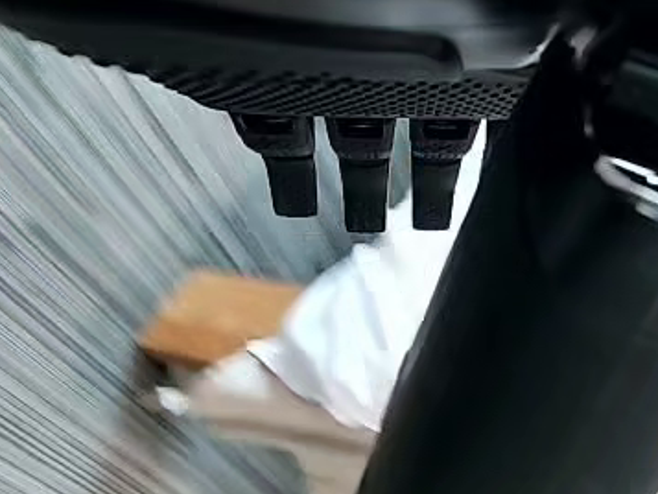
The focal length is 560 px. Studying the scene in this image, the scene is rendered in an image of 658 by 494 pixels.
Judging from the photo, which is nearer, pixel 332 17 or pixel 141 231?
pixel 332 17

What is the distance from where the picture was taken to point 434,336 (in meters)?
0.076

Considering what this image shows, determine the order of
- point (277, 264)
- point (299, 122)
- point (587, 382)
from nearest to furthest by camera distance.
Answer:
1. point (587, 382)
2. point (299, 122)
3. point (277, 264)

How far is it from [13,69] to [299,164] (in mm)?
697

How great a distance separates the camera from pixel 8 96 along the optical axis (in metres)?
0.738

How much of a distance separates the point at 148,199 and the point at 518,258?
35.40 inches

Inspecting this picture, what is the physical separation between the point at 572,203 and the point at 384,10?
0.031 metres

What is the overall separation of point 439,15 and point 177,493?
1.100 meters

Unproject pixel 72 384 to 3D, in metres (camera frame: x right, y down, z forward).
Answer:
(-0.348, 0.189, 0.858)

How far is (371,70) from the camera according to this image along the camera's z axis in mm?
78

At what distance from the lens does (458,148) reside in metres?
0.144

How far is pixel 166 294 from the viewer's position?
3.155ft

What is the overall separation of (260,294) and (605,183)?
0.843 meters

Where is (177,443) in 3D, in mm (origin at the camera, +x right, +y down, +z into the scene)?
(-248, 331, 1019)

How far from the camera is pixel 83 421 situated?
0.879 meters

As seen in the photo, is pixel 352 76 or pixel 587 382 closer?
pixel 587 382

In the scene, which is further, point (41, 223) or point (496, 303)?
point (41, 223)

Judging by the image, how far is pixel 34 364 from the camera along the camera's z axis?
813 millimetres

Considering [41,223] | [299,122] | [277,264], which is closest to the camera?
[299,122]

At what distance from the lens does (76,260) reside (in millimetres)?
836

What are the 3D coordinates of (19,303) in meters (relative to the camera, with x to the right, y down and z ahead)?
(-0.384, 0.069, 0.787)

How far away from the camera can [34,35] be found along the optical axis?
0.276ft

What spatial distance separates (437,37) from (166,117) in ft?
2.961
